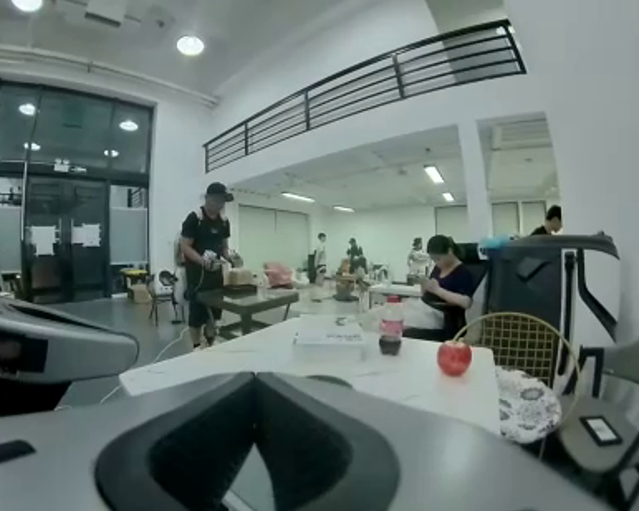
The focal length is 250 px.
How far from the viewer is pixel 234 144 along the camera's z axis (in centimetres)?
481.1

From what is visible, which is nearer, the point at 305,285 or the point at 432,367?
the point at 432,367

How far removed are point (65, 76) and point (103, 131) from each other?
143.4cm

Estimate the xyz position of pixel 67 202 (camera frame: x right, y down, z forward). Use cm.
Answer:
(-474.1, -106.4, 318.6)

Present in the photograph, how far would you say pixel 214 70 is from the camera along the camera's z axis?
444.7cm

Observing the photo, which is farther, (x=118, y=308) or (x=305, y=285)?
(x=305, y=285)

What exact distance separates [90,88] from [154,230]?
347.9 cm

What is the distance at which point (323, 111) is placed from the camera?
362.1 centimetres

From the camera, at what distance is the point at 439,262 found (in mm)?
1837

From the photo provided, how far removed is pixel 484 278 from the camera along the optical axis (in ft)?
5.93

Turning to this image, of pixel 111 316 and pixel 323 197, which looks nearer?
pixel 111 316

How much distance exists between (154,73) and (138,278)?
4.67 m

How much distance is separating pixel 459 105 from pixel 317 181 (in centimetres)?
307.1

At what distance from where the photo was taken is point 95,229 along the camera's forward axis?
3.69 m

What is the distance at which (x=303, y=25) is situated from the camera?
11.858ft

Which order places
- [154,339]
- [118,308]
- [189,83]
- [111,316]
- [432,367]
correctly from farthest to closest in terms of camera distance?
1. [189,83]
2. [118,308]
3. [111,316]
4. [154,339]
5. [432,367]

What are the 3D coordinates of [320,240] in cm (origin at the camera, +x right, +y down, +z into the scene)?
(3.1, -40.3, 686.8)

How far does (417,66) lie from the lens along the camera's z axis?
9.240ft

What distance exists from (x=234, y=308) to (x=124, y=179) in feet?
15.75

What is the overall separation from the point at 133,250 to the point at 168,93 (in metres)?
3.85

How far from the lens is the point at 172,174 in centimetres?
485.1

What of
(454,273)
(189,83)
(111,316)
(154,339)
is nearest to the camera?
(454,273)

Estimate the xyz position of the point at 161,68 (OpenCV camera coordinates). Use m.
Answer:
(-3.170, -4.163, 3.930)
